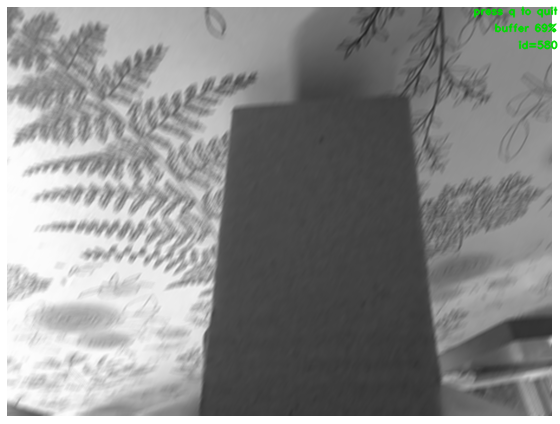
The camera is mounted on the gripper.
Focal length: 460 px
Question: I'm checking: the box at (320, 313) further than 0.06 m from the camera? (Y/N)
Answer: Y

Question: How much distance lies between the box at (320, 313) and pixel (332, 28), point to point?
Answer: Around 0.061 m

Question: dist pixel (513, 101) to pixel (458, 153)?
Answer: Around 0.024 m

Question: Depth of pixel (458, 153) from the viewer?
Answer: Around 0.147 m

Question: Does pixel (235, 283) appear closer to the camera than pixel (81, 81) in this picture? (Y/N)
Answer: Y

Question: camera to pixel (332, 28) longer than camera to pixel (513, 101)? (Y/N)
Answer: N

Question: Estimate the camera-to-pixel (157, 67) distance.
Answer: Around 0.104 m

